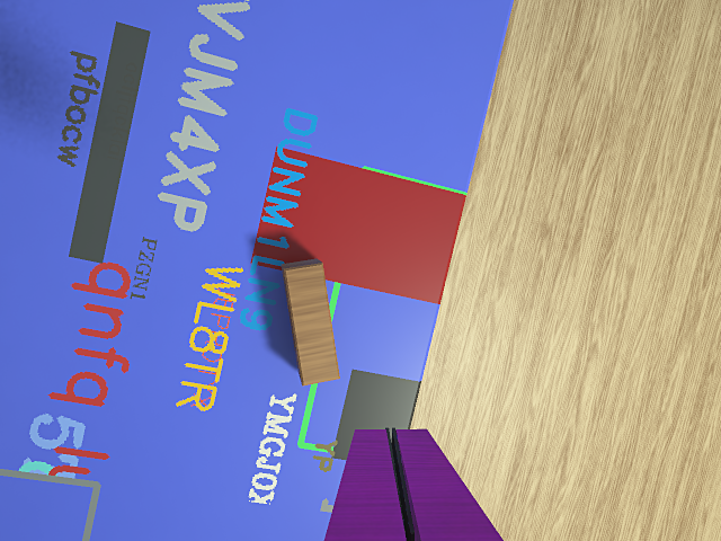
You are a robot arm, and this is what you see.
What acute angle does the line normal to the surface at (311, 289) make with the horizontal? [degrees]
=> 90
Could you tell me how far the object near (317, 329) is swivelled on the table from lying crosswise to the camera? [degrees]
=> 82
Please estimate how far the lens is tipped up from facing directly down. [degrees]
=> 12
